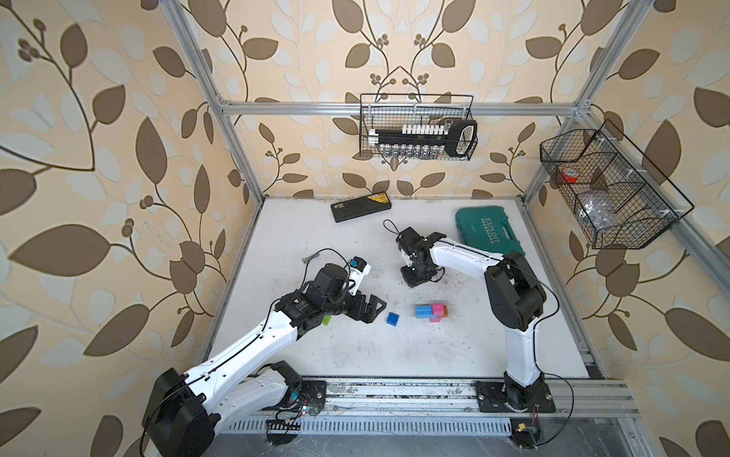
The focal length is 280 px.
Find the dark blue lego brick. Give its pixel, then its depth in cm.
(392, 318), 88.0 cm
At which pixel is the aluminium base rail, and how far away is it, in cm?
(339, 397), 76.7 cm
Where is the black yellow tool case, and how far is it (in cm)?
(348, 209), 116.7 cm
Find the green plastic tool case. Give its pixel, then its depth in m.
(489, 228), 1.058 m
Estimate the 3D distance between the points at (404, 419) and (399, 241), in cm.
46.6
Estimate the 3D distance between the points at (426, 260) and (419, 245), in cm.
4.2
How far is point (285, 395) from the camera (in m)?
0.64
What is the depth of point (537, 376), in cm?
64.6
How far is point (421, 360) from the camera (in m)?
0.82
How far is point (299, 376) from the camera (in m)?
0.68
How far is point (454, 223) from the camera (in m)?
1.14
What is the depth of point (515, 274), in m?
0.58
